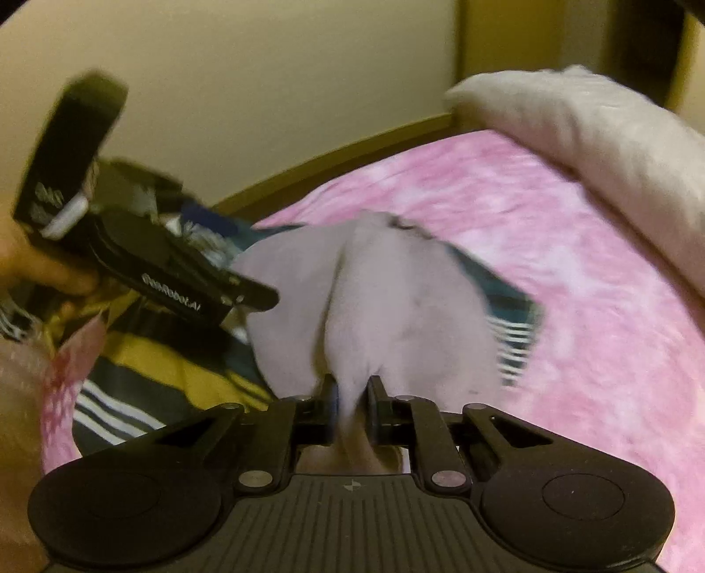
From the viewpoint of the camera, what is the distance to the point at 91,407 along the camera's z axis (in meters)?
0.20

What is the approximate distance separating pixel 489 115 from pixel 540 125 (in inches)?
4.07

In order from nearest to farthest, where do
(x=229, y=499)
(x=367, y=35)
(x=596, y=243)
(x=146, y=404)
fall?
1. (x=229, y=499)
2. (x=146, y=404)
3. (x=596, y=243)
4. (x=367, y=35)

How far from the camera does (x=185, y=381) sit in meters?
0.23

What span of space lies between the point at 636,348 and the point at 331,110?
1255 mm

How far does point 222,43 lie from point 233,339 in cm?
103.3

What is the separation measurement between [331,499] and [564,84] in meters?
0.62

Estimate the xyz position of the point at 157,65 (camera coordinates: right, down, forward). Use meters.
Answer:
(-0.607, -0.729, 0.663)

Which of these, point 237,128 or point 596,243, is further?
point 237,128

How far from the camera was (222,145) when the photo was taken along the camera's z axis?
1023 millimetres

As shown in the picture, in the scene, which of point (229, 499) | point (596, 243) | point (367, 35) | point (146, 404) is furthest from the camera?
point (367, 35)

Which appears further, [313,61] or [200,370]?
[313,61]

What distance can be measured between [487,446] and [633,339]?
364mm

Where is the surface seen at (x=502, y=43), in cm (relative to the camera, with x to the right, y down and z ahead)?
(68.4, -121.1, 105.3)

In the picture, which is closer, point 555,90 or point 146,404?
point 146,404

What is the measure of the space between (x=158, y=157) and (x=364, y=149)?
0.86m

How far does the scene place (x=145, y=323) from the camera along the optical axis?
0.26 meters

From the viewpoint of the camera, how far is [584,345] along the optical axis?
0.28 meters

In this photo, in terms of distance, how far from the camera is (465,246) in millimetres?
343

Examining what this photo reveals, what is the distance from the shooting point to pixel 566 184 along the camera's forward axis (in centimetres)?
40.1

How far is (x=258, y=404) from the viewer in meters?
0.22

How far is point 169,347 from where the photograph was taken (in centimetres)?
24.2

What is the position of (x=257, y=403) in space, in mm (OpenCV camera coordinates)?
(-70, 71, 218)
